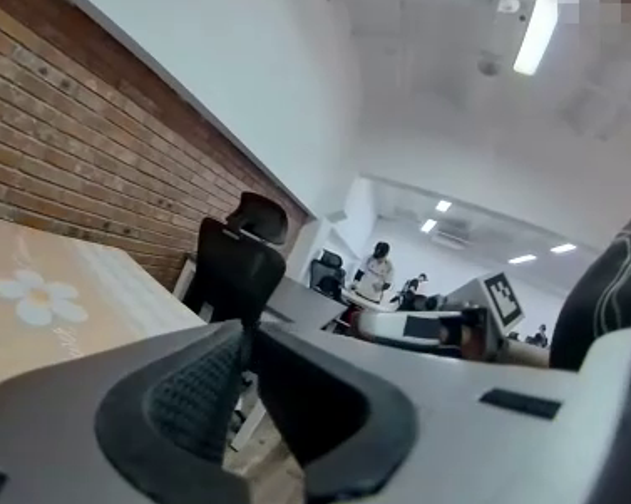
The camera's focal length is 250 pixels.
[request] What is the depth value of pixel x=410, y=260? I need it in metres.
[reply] About 5.64 m
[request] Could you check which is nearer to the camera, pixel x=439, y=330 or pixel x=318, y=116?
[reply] Pixel x=439, y=330
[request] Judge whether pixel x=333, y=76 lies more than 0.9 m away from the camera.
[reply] Yes
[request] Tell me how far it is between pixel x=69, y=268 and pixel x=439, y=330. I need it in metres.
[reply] About 0.73 m
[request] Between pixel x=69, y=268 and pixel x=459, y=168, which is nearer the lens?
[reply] Pixel x=69, y=268
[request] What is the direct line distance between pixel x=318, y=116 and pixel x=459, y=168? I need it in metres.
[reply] About 1.74 m
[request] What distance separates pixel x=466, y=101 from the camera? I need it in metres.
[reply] About 2.56 m
